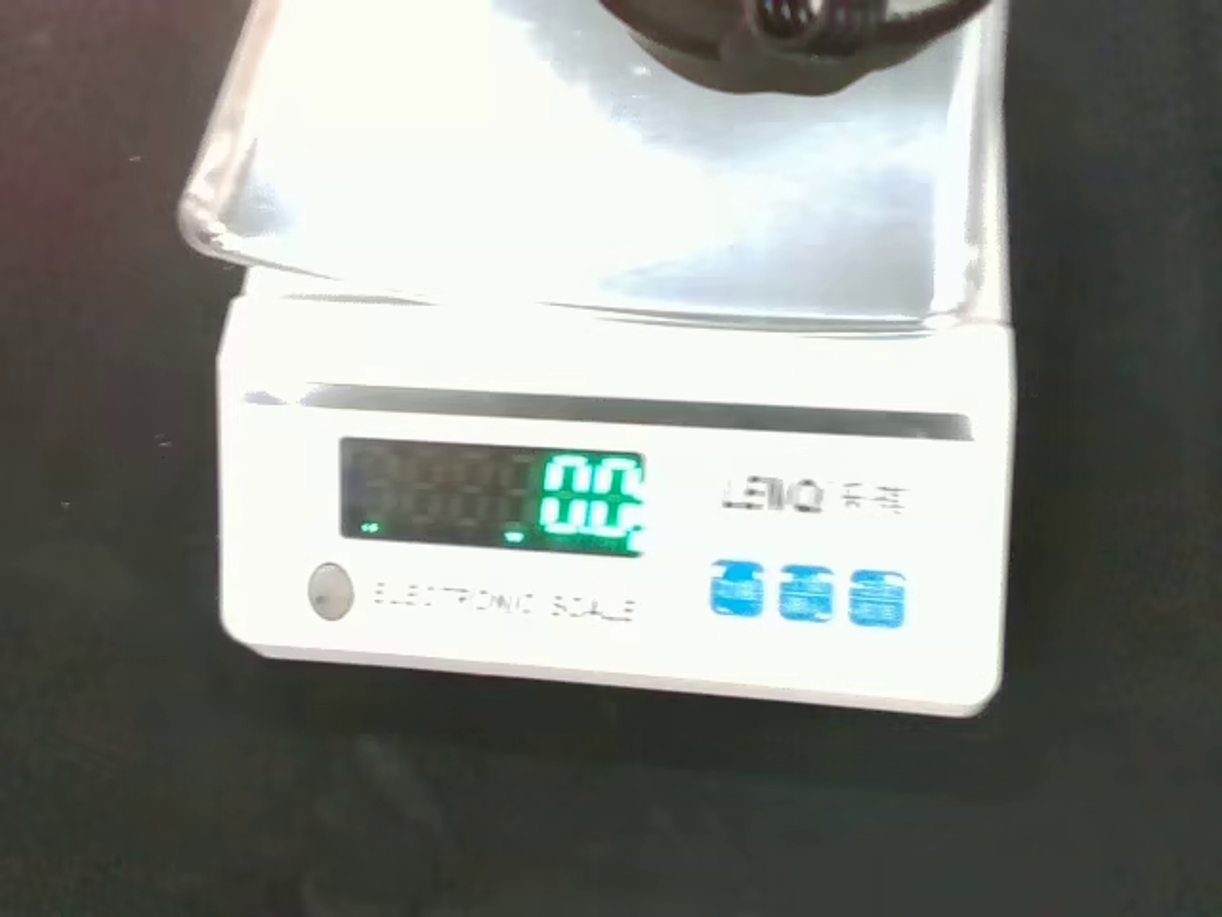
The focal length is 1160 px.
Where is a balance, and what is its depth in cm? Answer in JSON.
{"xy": [611, 383], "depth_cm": 27.5}
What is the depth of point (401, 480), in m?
0.285
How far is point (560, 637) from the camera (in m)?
0.282
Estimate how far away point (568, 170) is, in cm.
29.0
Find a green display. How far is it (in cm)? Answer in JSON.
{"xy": [589, 501], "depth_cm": 27.8}
